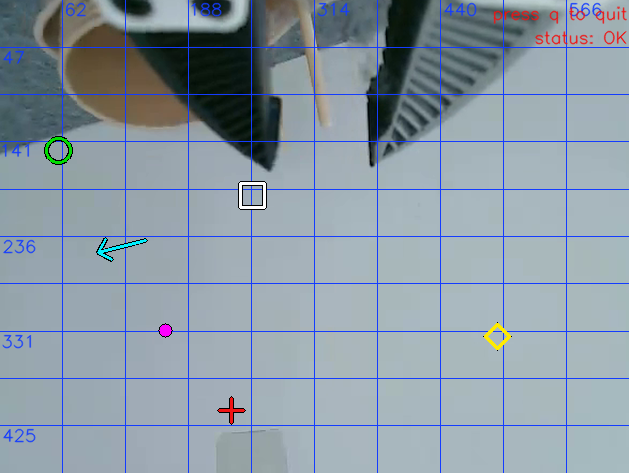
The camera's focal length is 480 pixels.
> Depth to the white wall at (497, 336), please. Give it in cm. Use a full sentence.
The distance from the camera to the white wall at (497, 336) comes out to 35.3cm.
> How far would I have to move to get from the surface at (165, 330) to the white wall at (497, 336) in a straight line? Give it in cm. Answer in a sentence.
In the real scene, the surface at (165, 330) and the white wall at (497, 336) are separated by 27.0cm, point to point.
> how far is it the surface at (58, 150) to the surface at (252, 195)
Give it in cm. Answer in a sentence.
The surface at (58, 150) and the surface at (252, 195) sit about 23.1cm from each other.
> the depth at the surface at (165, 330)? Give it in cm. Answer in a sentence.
Along the camera's viewing axis, the surface at (165, 330) is 41.7cm out.
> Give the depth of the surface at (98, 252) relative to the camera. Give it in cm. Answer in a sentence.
From where the picture was taken, the surface at (98, 252) is about 46.1cm away.
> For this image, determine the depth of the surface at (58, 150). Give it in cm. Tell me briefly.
The surface at (58, 150) appears at a camera distance of 51.8cm.
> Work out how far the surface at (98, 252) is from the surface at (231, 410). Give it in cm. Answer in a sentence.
distance from the surface at (98, 252) to the surface at (231, 410) is roughly 20.1cm
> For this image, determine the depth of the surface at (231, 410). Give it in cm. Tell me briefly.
The surface at (231, 410) lies at roughly 38.3cm from the camera.
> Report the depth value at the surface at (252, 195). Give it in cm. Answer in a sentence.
Seen from the camera, the surface at (252, 195) lies at a depth of 44.9cm.
